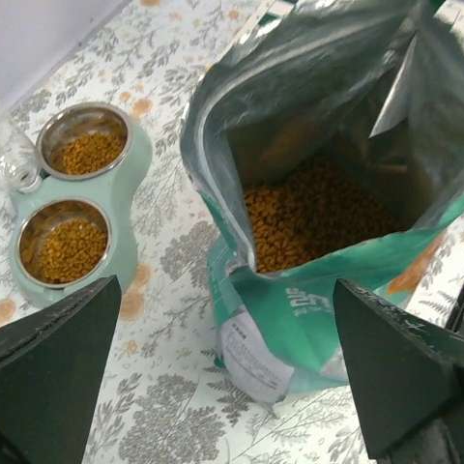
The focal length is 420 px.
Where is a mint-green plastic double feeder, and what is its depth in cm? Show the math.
Location: (91, 197)
Opposite edges: (10, 196), (129, 212)
Size in the image = √((129 − 10)² + (212 − 196)²) = 120 px
True size ≈ 15.2 cm
Depth = focal length × true size ÷ size in the image = 420 × 15.2 ÷ 120 = 53.2 cm
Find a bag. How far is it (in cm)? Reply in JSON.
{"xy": [347, 94], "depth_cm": 23.9}
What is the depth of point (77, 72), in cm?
69.8
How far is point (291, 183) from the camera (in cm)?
34.3
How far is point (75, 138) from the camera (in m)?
0.606
